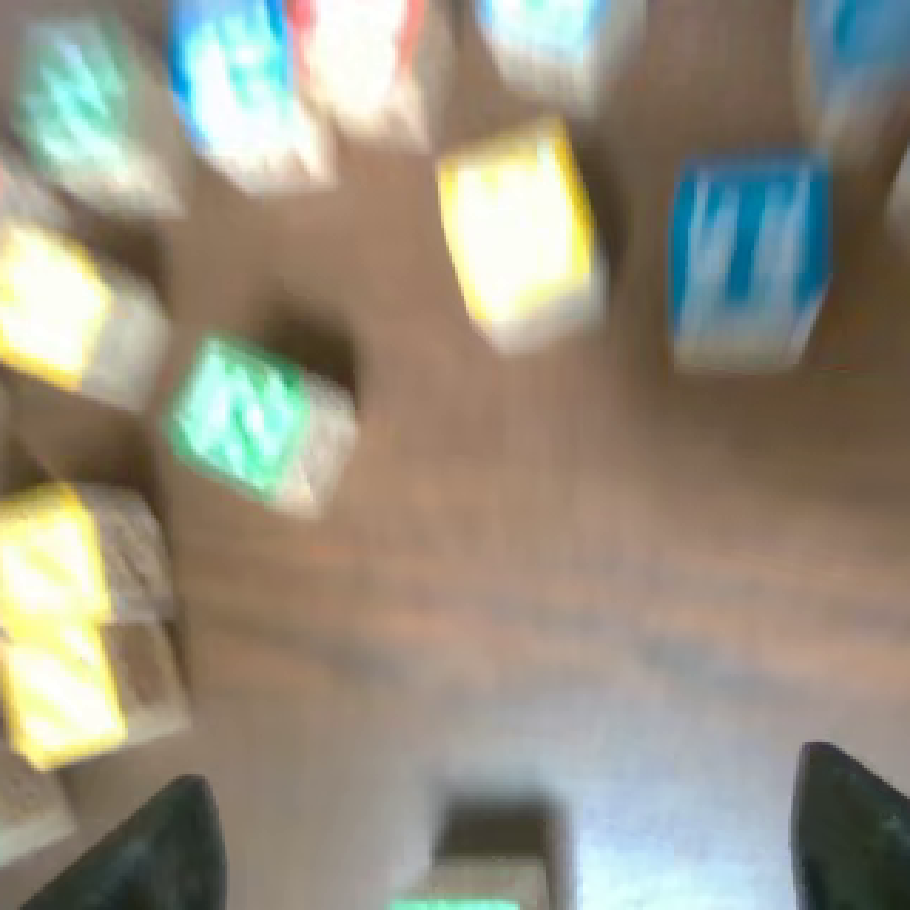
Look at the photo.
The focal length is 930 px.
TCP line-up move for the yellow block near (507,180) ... 0.5 cm right, 5.2 cm up.
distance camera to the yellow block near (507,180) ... 21.1 cm.
